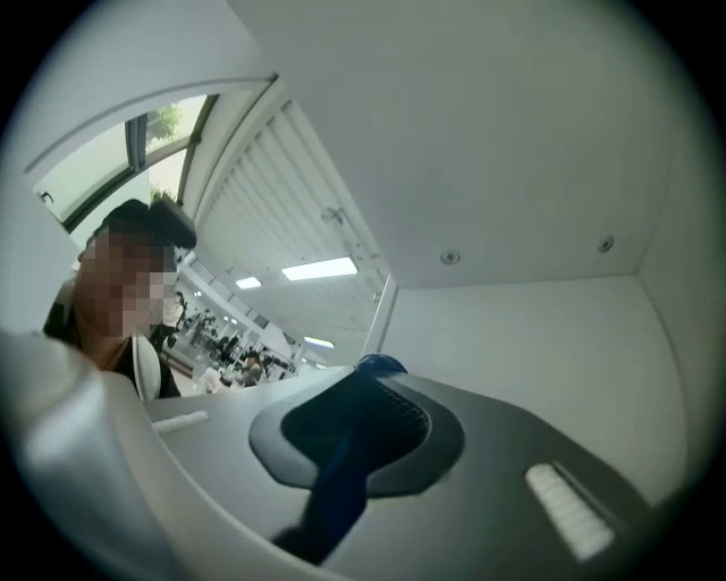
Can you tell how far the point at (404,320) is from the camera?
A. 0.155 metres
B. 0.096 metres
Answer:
A
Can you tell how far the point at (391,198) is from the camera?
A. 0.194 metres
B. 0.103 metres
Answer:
B
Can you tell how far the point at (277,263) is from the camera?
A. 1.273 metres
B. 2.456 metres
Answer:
B
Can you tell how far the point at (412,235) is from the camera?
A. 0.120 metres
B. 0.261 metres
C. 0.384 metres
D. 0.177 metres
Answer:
A
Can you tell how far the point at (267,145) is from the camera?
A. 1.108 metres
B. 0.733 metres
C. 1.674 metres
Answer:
A
